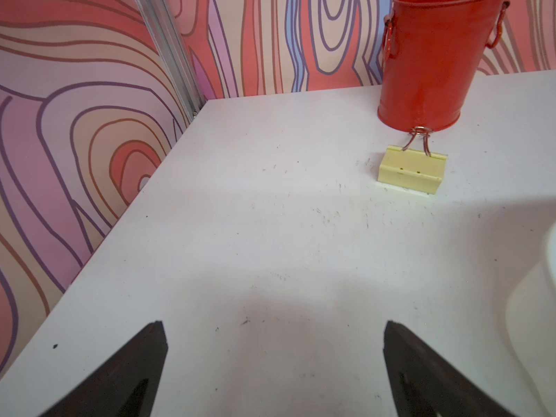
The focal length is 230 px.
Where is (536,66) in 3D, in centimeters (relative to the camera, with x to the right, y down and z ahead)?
(37.4, -19.3, 34.6)

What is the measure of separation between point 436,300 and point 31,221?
38.0cm

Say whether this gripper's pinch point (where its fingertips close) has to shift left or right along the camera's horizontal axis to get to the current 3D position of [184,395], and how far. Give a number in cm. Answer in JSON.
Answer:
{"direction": "left", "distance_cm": 5.8}

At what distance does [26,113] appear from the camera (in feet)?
0.756

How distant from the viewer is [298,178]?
10.31 inches

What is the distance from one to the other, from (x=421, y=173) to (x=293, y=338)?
16.5 centimetres

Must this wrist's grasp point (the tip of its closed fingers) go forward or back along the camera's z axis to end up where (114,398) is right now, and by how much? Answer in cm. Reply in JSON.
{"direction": "back", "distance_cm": 2.8}

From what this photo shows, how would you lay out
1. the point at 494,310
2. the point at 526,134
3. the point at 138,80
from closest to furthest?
the point at 494,310 → the point at 526,134 → the point at 138,80

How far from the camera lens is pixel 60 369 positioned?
0.172 metres

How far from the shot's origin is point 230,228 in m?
0.233

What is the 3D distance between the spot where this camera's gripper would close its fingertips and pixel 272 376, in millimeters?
75

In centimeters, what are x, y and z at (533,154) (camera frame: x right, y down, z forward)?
(24.5, -4.9, 23.0)

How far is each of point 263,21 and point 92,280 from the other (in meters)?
0.401

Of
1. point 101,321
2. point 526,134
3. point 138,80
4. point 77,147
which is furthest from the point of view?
point 138,80

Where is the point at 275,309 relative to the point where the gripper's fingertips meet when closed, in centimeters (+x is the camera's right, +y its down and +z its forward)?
(0.1, 2.2, 8.0)

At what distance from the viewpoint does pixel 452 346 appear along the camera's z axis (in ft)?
0.478

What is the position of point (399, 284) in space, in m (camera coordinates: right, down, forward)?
(0.089, 0.052, 0.173)

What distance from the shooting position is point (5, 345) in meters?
0.223

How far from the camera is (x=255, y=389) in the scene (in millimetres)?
147

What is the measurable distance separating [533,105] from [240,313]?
38.6 cm

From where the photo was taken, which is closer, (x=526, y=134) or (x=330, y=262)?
(x=330, y=262)

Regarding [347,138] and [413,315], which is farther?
[347,138]

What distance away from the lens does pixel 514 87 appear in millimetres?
303

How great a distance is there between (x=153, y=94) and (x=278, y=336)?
405 mm

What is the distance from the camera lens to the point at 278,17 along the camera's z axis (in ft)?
1.165
